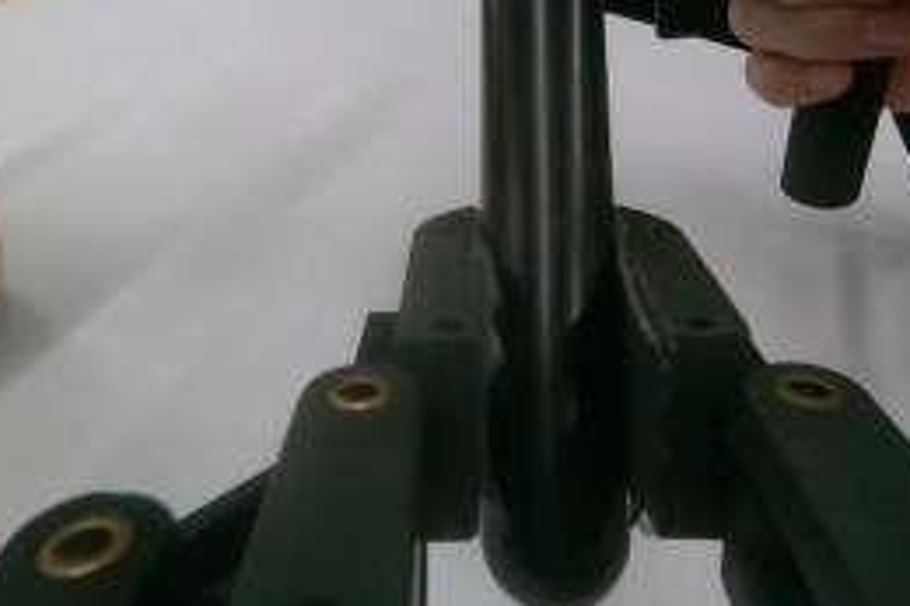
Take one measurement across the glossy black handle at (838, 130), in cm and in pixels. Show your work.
Real size ≈ 2.4 cm
Opposite edges: (792, 118), (873, 139)
Apparent size = √((873 - 792)² + (139 - 118)²) = 84 px
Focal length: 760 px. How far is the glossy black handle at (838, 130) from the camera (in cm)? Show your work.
Depth = focal length × real size / apparent size = 760 × 2.4 / 84 = 21.7 cm
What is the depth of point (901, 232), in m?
0.359
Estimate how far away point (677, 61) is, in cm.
48.5
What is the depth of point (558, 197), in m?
0.083
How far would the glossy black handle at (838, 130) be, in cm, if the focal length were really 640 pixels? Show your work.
Depth = focal length × real size / apparent size = 640 × 2.4 / 84 = 18.3 cm
